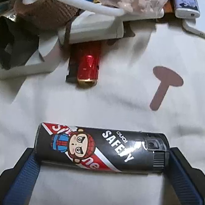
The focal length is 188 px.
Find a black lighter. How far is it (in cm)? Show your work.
Location: (102, 150)
Edge pixels: (99, 171), (103, 128)
Apparent span = sqrt((103 - 99)^2 + (171 - 128)^2) = 43 px
Actual span: about 2.5 cm
Distance = focal length * actual span / apparent span = 188 * 2.5 / 43 = 10.9 cm
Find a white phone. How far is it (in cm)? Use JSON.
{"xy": [203, 16], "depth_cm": 14.4}
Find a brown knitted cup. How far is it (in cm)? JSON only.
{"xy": [47, 4], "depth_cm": 9.9}
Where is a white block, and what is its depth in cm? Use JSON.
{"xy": [93, 29], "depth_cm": 12.0}
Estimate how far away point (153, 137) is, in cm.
10.6
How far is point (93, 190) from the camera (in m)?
0.102
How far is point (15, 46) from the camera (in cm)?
10.3
